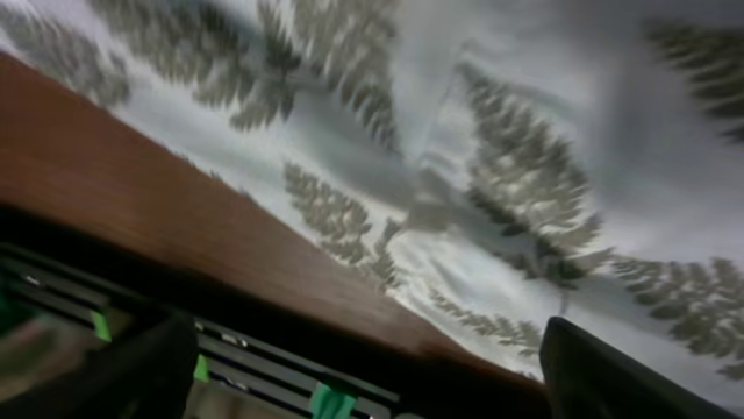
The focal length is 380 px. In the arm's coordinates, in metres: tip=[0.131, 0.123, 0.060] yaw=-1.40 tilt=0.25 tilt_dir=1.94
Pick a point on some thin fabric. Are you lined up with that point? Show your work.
Thin fabric: pixel (489, 143)
Spot straight below the gripper: (401, 243)
Gap right in the picture ≈ 0.027 m
Gap up in the picture ≈ 0.036 m
Picture right, in the arm's axes = (cos(yaw), sin(yaw)) = (cos(-1.40), sin(-1.40)) = (0.170, -0.985)
Picture up, in the arm's axes = (-sin(yaw), cos(yaw)) = (0.985, 0.170)
Move = gap right × picture right + gap up × picture up = 0.027 × (0.170, -0.985) + 0.036 × (0.985, 0.170) = (0.040, -0.020) m
New position = tip + move = (0.131, 0.123) + (0.040, -0.020) = (0.171, 0.103) m
Length of the move = √(0.040² + (-0.020)²) = 0.045 m
Lined up (within 0.02 m)? 0.045 ≥ 0.02, so no
